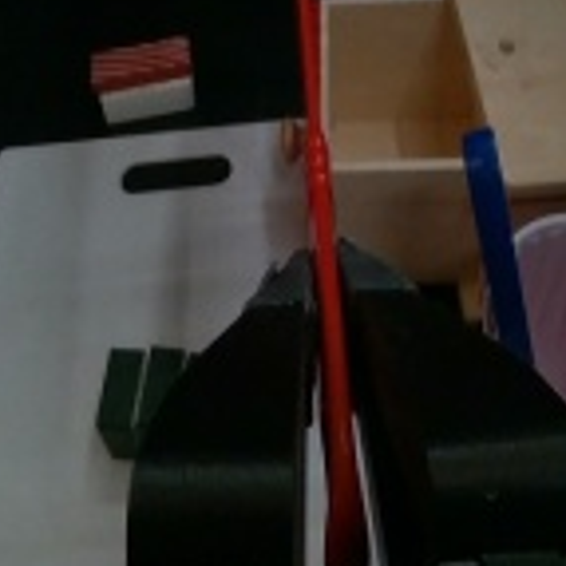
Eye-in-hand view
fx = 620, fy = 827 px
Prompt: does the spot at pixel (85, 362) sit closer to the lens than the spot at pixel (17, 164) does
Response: Yes.

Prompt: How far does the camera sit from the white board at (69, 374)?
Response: About 38.9 centimetres from the camera.

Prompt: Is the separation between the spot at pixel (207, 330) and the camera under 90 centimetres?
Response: Yes.

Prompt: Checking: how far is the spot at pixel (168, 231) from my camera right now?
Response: I'd estimate 43.0 centimetres.

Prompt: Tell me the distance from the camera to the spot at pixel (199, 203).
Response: 43.8 centimetres or so.

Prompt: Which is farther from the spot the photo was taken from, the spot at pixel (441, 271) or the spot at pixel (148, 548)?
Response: The spot at pixel (441, 271) is more distant.

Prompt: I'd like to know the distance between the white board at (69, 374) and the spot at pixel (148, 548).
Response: It comes to 34.3 centimetres.

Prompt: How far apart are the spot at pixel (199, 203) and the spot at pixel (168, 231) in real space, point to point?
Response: About 2.7 centimetres apart.

